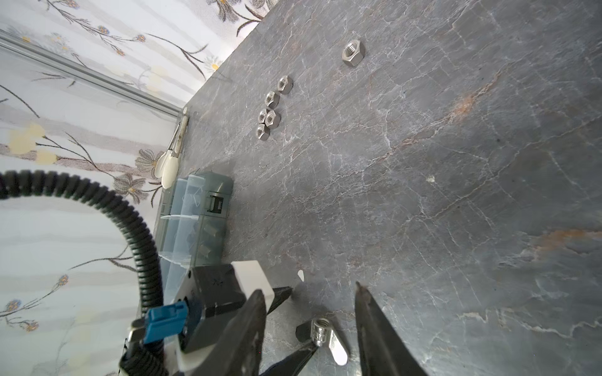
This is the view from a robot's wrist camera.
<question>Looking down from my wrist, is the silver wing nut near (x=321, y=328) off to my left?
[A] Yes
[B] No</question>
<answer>B</answer>
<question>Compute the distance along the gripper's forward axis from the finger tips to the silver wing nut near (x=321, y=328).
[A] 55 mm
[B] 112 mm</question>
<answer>A</answer>
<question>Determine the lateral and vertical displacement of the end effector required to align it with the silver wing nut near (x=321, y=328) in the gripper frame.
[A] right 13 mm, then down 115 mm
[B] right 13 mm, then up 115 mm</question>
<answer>A</answer>
